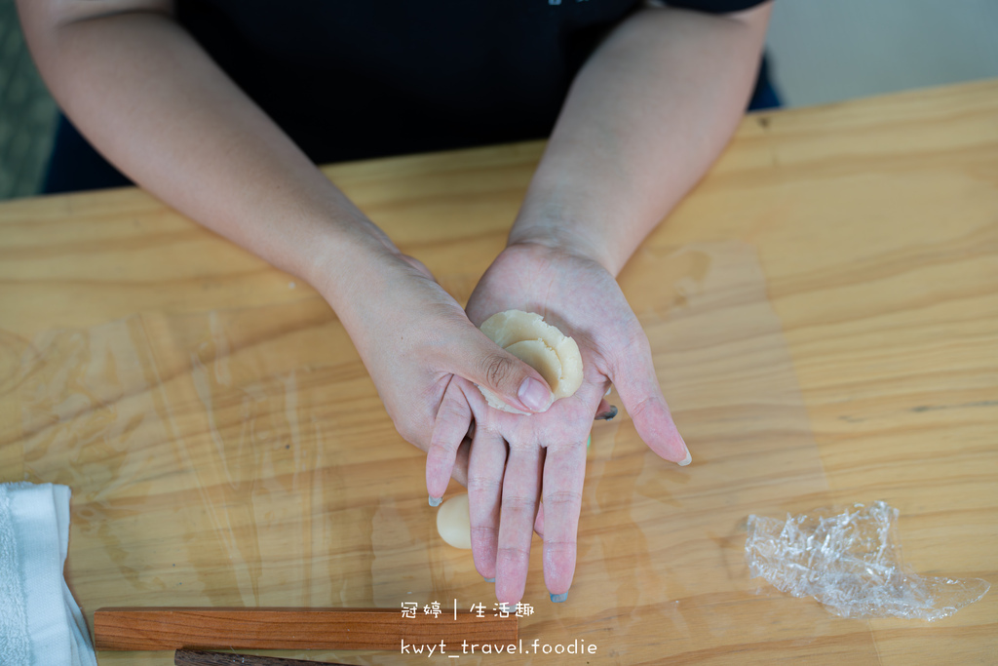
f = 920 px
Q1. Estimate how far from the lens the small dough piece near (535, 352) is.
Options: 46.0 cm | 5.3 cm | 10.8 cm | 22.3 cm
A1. 46.0 cm

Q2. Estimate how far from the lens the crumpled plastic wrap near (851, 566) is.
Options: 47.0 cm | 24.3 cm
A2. 47.0 cm

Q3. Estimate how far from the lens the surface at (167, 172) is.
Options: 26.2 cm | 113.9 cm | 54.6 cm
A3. 54.6 cm

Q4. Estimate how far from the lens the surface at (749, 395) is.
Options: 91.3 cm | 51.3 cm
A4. 51.3 cm

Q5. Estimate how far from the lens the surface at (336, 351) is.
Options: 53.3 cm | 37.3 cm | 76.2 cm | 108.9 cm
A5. 53.3 cm

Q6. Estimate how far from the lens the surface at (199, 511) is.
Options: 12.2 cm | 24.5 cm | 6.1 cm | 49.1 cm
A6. 49.1 cm

